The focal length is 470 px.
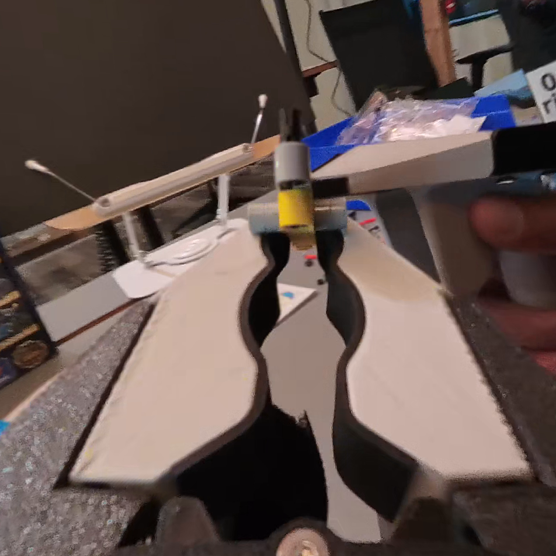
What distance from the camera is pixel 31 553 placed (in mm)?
60

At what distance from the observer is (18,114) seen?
1.807ft

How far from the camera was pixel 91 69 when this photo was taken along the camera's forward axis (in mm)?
579

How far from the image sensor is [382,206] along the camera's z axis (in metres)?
0.18

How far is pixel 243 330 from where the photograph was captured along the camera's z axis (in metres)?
0.09

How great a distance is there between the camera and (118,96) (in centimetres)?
58.6

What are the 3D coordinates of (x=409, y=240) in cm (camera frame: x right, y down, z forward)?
(5.4, -1.6, 18.7)

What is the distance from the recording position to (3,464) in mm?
69

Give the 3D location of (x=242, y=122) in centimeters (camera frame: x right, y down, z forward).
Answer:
(-4.5, -21.6, 63.5)

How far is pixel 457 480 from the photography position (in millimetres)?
63

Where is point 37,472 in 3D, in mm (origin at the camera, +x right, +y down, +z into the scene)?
(-32, 26, 68)

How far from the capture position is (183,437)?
71 millimetres
